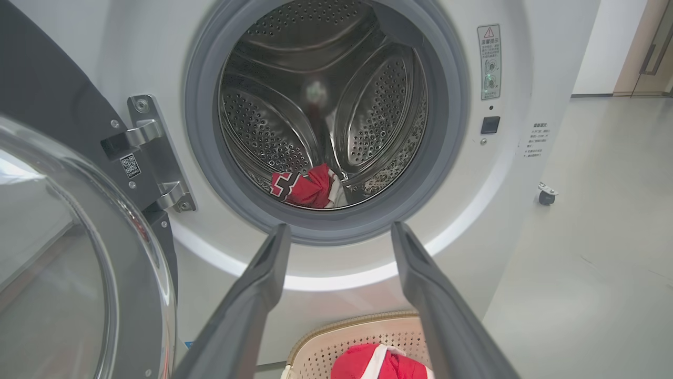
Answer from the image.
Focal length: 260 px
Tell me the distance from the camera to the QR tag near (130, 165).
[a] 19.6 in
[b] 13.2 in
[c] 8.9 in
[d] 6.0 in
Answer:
c
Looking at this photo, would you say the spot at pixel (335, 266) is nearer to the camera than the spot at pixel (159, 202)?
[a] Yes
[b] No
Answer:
b
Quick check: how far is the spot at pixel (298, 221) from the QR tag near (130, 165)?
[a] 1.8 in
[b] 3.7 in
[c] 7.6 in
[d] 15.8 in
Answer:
c
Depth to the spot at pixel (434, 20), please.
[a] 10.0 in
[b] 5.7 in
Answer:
a
